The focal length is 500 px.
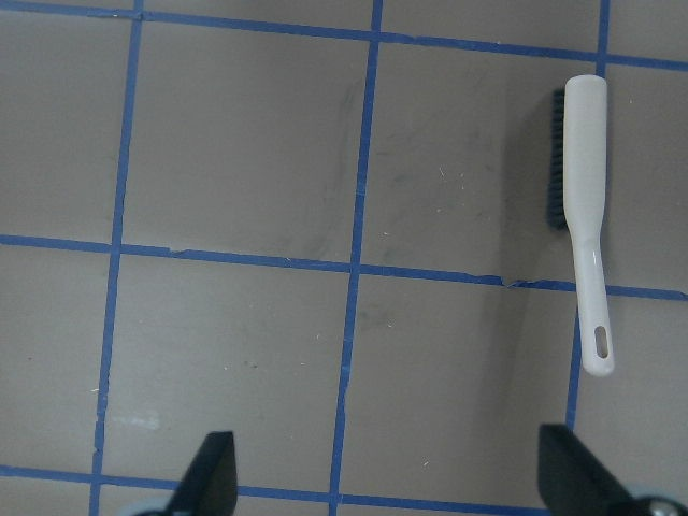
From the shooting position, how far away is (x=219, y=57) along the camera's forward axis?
504 mm

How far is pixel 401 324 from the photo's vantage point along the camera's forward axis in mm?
511

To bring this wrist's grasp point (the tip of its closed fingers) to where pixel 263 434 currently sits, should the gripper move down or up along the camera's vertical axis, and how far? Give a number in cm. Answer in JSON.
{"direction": "down", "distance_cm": 12.2}

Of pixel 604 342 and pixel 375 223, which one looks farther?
pixel 375 223

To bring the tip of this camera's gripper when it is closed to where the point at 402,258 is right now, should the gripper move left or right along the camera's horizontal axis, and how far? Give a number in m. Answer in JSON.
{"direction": "right", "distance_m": 0.046}

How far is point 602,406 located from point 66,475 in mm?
557

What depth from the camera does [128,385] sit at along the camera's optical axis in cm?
50.8

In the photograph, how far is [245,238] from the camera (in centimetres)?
50.7

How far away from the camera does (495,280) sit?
0.51 metres

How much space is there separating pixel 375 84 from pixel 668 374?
426 mm

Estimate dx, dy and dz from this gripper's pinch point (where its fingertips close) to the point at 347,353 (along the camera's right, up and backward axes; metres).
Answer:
(-0.010, -0.038, -0.350)

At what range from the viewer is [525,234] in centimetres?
51.2

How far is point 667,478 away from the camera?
518mm

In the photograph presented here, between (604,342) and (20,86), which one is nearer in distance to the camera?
(604,342)

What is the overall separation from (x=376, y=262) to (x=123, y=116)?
0.30 metres

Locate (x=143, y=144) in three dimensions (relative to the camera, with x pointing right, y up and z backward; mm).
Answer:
(-204, 117, -505)

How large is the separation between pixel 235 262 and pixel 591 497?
1.414 feet

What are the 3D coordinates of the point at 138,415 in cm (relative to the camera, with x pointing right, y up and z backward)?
(-21.2, -15.9, -50.9)

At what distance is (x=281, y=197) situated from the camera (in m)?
0.51

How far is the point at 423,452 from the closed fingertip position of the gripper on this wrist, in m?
0.39

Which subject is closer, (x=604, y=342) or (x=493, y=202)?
(x=604, y=342)

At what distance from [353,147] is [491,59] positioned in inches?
6.59

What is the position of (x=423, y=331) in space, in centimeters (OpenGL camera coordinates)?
(8.0, -7.4, -51.2)

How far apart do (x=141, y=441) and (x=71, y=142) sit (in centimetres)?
31.2

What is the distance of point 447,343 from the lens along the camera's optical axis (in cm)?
51.2
